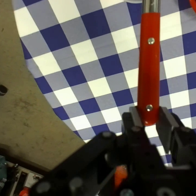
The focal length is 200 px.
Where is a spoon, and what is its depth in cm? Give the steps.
Position in the image: (149, 62)
Edges: (139, 62), (159, 63)
Apparent span = √((159 − 139)² + (63 − 62)²) = 20 px
Actual span ≈ 1.5 cm
Distance = focal length × actual span ÷ apparent span = 200 × 1.5 ÷ 20 = 15.0 cm
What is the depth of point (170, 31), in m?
0.363
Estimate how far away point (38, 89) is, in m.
1.383
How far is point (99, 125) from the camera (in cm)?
51.7
